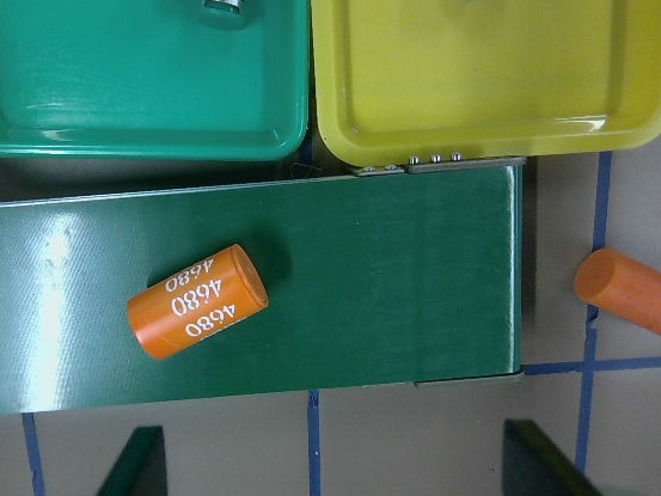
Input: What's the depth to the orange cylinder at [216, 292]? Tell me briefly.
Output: Looks like 0.350 m.
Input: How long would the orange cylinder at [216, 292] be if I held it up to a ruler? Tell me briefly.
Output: around 0.088 m
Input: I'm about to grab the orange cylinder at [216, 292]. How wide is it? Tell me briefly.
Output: Maybe 0.046 m.
